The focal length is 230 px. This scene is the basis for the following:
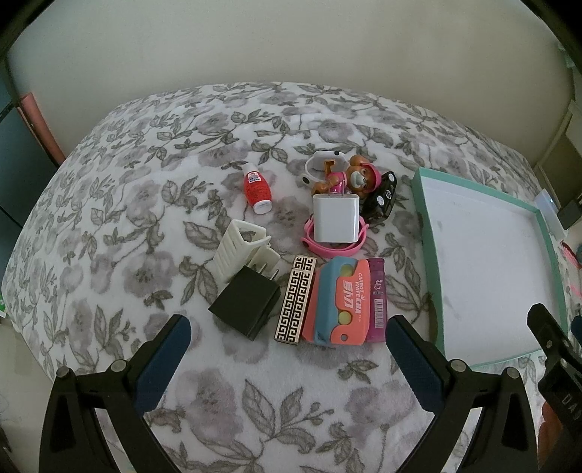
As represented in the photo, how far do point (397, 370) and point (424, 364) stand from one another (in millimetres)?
129

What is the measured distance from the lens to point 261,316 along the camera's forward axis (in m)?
0.173

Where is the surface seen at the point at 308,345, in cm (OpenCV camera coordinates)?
(1.5, 9.2, 18.0)

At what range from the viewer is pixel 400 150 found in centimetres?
30.7

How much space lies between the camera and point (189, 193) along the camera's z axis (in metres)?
0.270

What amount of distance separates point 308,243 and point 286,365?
0.114 metres

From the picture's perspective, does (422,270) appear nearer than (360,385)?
No

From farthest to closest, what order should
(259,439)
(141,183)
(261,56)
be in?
(261,56) → (141,183) → (259,439)

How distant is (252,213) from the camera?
25.1cm

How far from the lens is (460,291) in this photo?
194 mm

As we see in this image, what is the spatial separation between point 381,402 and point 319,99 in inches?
18.57

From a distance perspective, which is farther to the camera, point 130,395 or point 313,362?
point 313,362

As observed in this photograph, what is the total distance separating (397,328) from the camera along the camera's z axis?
3.57 inches

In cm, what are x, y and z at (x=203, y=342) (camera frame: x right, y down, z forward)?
(-7.9, 9.5, 18.1)

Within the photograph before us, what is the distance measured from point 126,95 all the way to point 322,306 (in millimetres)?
849

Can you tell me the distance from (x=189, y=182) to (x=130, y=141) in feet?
0.832

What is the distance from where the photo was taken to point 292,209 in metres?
0.252

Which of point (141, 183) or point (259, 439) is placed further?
point (141, 183)

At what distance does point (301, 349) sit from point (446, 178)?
0.270 meters

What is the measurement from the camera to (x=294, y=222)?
243 mm

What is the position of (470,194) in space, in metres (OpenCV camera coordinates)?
(0.257, -0.064, 0.253)

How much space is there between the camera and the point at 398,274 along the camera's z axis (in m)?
0.210

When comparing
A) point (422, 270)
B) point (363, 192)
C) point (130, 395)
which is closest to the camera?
point (130, 395)
